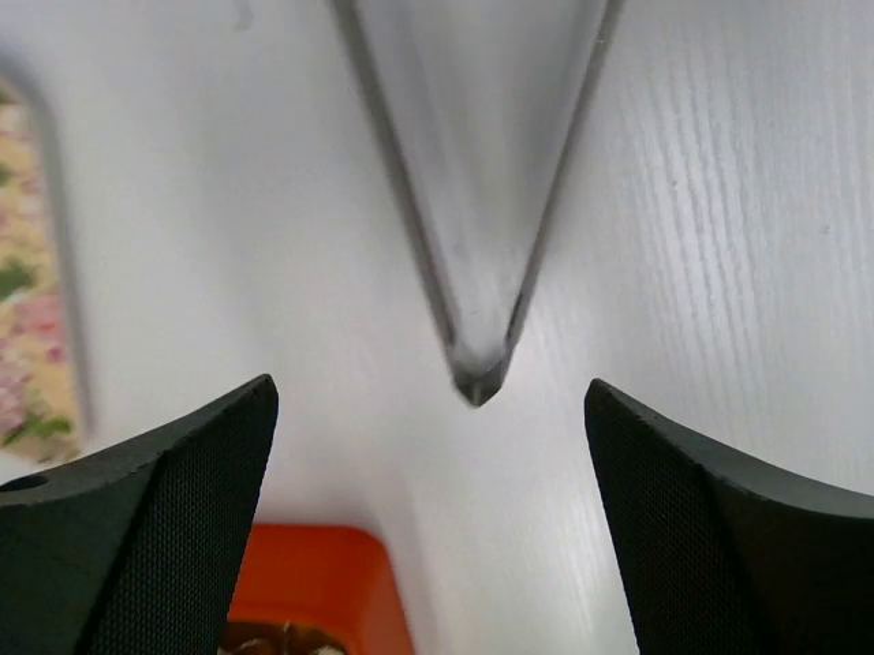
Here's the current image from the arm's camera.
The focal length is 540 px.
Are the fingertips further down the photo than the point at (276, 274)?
Yes.
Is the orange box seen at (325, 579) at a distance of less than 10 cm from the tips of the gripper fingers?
No.
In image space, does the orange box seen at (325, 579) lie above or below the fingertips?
Below.
